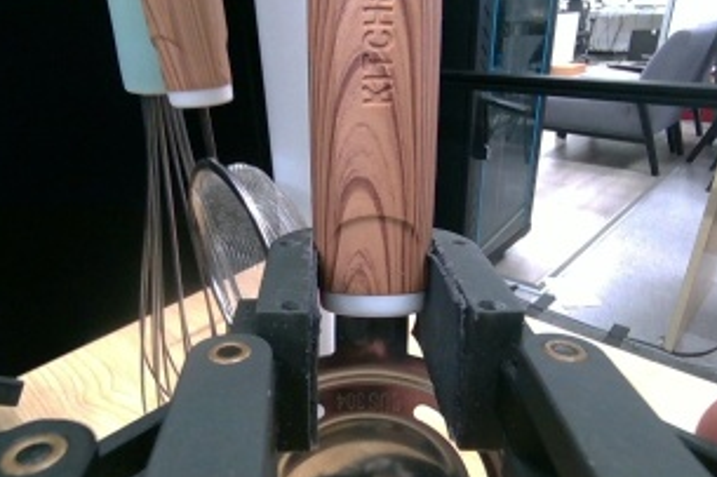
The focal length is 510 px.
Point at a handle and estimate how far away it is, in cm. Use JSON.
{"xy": [372, 12], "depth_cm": 8.6}
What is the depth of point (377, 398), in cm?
9.3
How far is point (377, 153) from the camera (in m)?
0.091
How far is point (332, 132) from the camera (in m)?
0.092
